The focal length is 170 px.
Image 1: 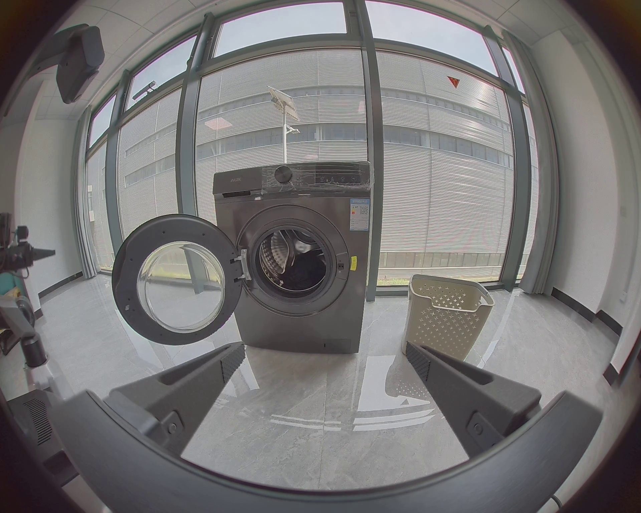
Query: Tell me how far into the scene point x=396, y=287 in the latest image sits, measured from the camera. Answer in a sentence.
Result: The depth of point x=396, y=287 in the latest image is 1321 millimetres.
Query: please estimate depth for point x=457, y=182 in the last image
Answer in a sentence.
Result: Looking through the camera, point x=457, y=182 in the last image is about 1020 millimetres away.
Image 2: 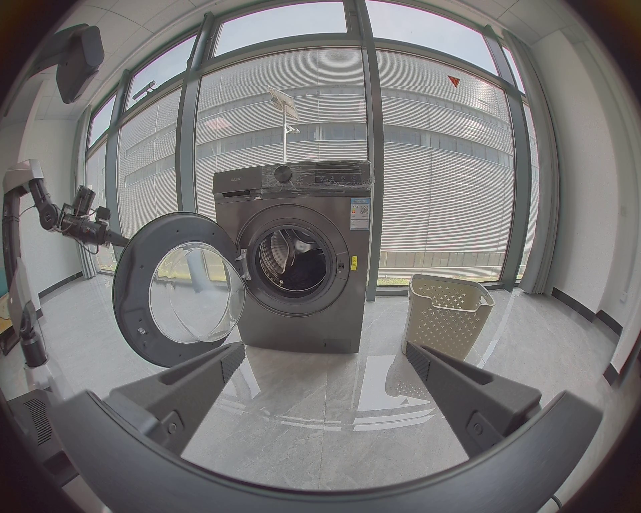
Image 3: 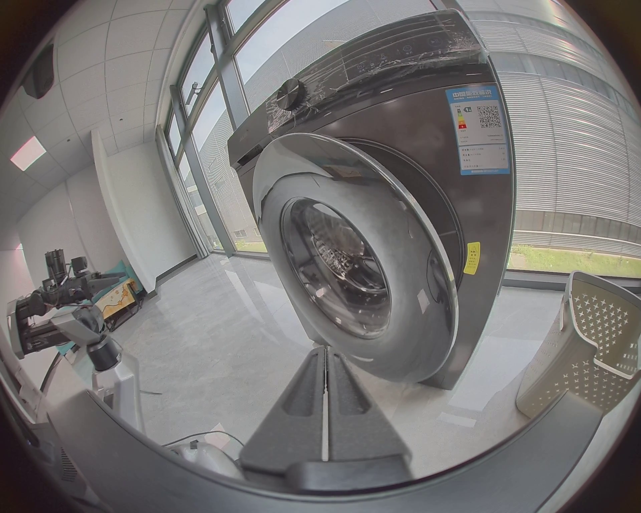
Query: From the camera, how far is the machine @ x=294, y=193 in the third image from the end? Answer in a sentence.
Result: The camera depth at the machine @ x=294, y=193 in the third image from the end is 557 millimetres.
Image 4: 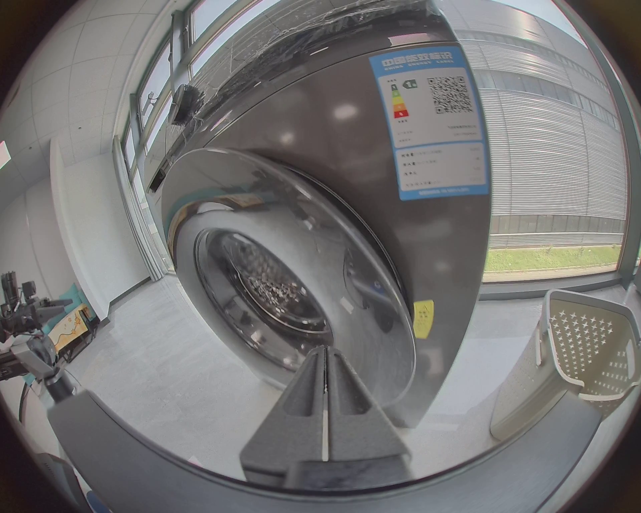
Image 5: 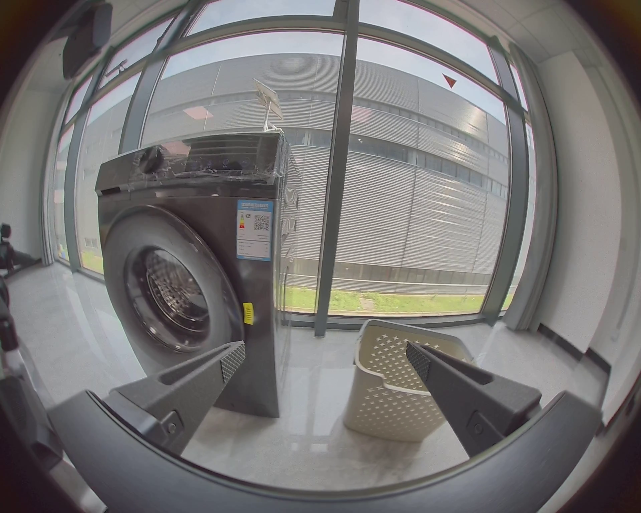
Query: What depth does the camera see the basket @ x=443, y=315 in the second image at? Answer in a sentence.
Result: The basket @ x=443, y=315 in the second image is at a depth of 592 millimetres.
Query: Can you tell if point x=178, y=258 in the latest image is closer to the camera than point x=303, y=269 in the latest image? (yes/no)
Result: Yes.
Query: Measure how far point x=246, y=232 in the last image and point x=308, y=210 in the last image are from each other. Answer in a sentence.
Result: Point x=246, y=232 in the last image and point x=308, y=210 in the last image are 655 millimetres apart.
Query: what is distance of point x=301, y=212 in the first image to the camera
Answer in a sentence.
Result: From where the picture was taken, point x=301, y=212 in the first image is about 580 millimetres away.
